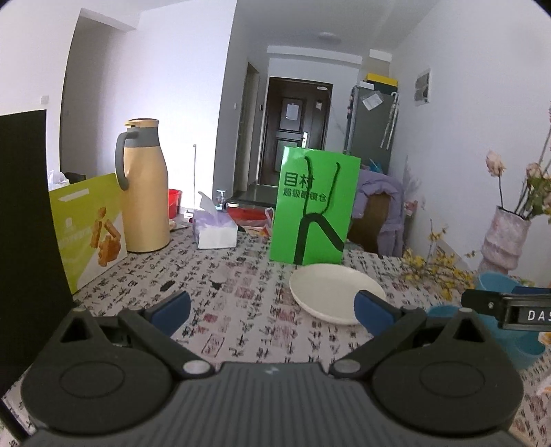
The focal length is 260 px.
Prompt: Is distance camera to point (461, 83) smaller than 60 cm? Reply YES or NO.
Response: NO

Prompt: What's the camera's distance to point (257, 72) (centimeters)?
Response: About 380.3 cm.

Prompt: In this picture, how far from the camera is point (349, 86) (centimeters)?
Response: The depth is 435.3 cm.

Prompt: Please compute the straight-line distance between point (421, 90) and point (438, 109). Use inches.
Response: Around 17.9 in, point to point.

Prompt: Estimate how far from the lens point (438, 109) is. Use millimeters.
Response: Roughly 1671 mm.

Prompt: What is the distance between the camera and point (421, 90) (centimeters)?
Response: Approximately 195.4 cm.

